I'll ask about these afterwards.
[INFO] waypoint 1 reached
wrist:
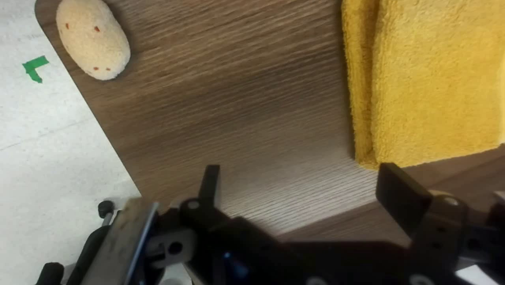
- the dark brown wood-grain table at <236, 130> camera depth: 26 cm
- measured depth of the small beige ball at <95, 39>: 19 cm
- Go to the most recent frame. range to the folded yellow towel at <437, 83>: 24 cm
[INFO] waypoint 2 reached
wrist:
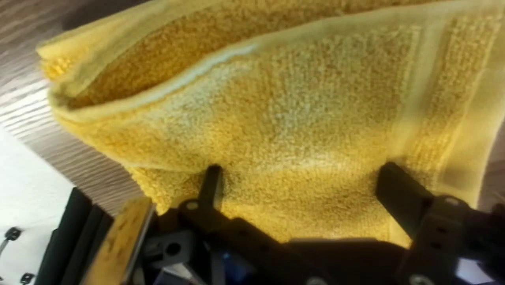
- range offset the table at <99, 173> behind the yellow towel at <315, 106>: 4 cm
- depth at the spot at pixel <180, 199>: 16 cm
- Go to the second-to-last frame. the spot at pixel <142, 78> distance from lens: 23 cm
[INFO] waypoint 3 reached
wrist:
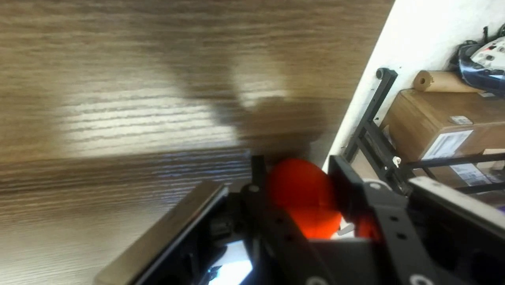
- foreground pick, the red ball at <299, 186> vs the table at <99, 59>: The table
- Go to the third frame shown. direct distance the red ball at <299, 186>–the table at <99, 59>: 11 cm
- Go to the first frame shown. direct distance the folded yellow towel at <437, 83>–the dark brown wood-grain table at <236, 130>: 17 cm
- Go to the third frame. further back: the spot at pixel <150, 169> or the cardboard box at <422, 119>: The cardboard box at <422, 119>
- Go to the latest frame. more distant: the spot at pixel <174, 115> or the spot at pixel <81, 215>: The spot at pixel <81, 215>
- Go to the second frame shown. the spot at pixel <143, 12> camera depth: 11 cm
